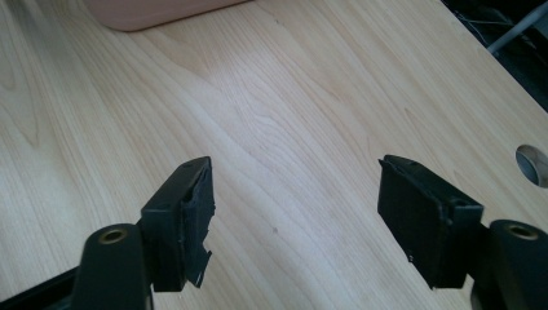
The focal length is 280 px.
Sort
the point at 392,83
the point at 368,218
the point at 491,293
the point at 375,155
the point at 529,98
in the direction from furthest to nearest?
1. the point at 529,98
2. the point at 392,83
3. the point at 375,155
4. the point at 368,218
5. the point at 491,293

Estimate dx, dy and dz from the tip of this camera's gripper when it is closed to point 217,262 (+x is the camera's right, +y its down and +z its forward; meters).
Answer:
(-0.046, 0.063, 0.074)

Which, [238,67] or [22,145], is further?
[238,67]

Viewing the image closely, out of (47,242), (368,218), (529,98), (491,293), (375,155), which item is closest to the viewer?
(491,293)

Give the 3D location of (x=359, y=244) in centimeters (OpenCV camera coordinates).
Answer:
(6.7, 6.9, 21.6)

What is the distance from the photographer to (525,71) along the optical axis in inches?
57.87

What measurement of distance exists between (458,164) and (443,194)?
0.801 ft

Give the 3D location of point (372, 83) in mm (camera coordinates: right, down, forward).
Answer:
(102, -74, 285)

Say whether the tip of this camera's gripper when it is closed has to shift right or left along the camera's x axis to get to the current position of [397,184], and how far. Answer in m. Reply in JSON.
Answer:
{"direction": "right", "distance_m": 0.030}

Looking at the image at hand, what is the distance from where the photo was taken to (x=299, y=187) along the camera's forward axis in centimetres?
22.1

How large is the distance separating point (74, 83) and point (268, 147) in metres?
0.155

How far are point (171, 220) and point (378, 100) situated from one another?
257 mm

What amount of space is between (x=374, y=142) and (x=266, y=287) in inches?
6.12

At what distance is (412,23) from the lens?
34.1cm

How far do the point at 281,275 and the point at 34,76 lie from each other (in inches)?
9.04

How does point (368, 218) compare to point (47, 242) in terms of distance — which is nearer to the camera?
point (47, 242)

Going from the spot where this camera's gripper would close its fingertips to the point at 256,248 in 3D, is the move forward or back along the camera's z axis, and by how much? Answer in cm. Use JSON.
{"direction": "forward", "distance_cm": 8.4}

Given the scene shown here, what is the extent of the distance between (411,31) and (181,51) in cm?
26.8

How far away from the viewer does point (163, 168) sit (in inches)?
7.93

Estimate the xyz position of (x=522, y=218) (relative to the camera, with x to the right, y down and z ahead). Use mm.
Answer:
(239, 60, 266)

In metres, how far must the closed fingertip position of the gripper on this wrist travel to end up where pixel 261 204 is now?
0.102

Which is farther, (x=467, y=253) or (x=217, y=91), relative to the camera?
(x=217, y=91)

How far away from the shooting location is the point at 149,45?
0.238 meters

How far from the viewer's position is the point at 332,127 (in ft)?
0.825

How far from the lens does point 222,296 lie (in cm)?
18.0

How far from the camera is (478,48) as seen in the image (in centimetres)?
35.5

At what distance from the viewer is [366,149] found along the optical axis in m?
0.251
